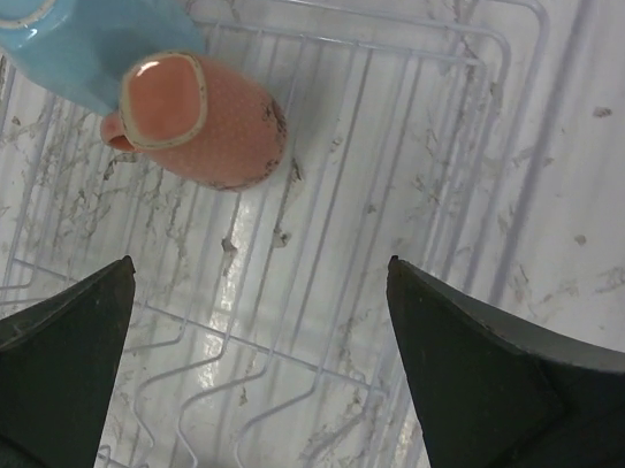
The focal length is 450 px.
Horizontally speaking, is the orange tumbler at x=206, y=122 between the blue cup at x=63, y=0 and the left edge of the image?
no
If a robot told to pick up whichever of the orange tumbler at x=206, y=122 or the blue cup at x=63, y=0 is on the left grabbed the wrong one, which did it grab?
the orange tumbler
If fog creeps into the image from the bottom edge, which of the orange tumbler at x=206, y=122 or the blue cup at x=63, y=0 is swallowed first?
the orange tumbler
